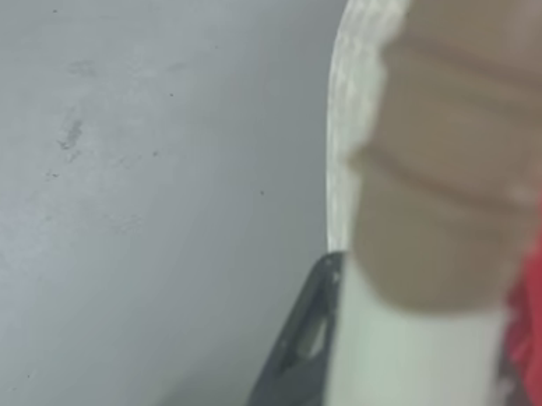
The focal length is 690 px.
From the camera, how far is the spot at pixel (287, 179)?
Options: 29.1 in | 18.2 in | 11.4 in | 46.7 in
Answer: 18.2 in
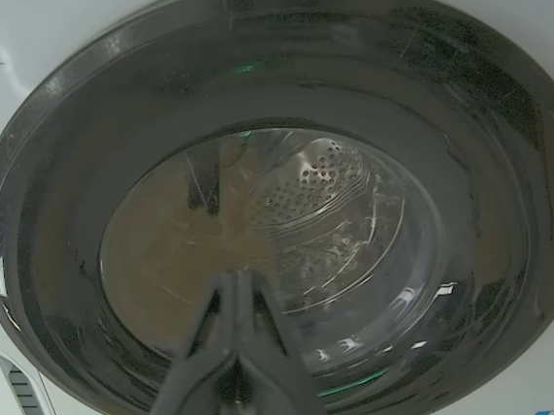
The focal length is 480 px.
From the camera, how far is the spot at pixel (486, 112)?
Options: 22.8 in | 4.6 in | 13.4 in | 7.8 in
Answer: 13.4 in
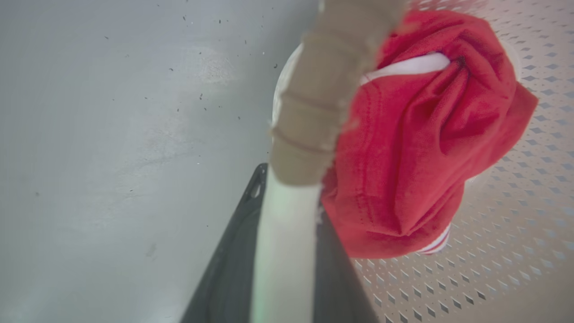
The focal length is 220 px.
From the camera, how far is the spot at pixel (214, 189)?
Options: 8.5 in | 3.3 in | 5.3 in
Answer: 8.5 in
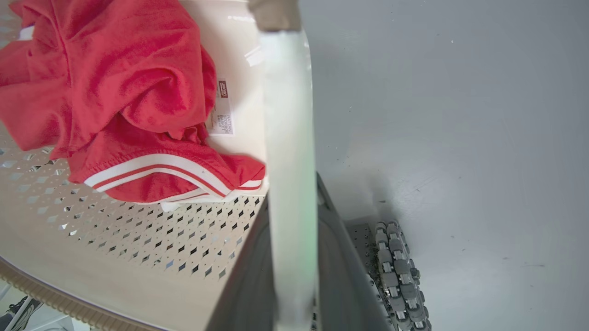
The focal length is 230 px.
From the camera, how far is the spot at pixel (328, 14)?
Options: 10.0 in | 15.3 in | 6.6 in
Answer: 15.3 in
